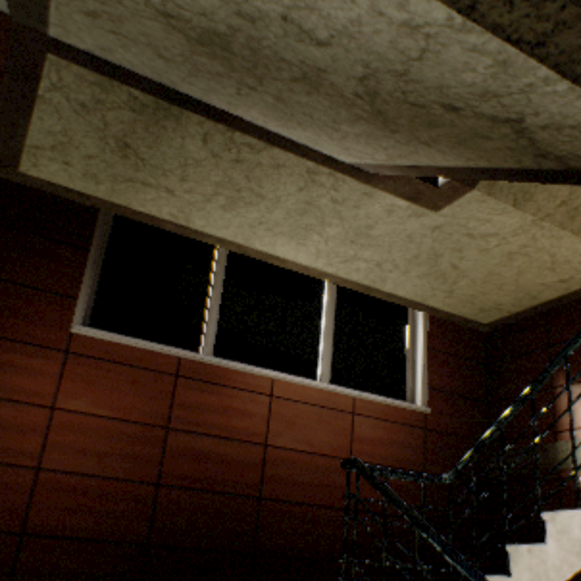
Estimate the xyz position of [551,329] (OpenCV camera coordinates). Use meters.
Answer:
(3.06, 0.46, 7.06)

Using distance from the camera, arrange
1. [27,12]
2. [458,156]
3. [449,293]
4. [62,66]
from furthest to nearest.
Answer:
1. [449,293]
2. [62,66]
3. [27,12]
4. [458,156]

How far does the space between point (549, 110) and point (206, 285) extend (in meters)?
4.78

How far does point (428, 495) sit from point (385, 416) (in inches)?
39.2

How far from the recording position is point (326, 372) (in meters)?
6.80

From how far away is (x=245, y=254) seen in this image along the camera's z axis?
6.63 meters

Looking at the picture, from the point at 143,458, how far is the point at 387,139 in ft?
11.8

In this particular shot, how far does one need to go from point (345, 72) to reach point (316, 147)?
2.12 m

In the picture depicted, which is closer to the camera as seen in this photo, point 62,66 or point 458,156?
point 458,156

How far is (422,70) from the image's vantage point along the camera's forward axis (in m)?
2.17

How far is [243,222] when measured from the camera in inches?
236

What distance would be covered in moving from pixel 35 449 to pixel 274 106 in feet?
11.2

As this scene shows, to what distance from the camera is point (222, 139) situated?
4.84 metres

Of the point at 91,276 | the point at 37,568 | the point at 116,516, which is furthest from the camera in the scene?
the point at 91,276

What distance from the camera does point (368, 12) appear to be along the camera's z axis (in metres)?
1.84

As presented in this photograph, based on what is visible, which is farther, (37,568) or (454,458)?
(454,458)

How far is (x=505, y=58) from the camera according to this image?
182 centimetres

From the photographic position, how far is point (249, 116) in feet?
14.2

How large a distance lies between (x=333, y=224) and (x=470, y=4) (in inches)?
179

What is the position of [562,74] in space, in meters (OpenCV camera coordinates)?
(0.65, -0.51, 1.45)

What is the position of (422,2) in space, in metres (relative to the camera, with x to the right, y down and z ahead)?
(0.36, -0.78, 1.67)

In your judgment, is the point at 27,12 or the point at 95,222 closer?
the point at 27,12

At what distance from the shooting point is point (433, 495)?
6.81 meters
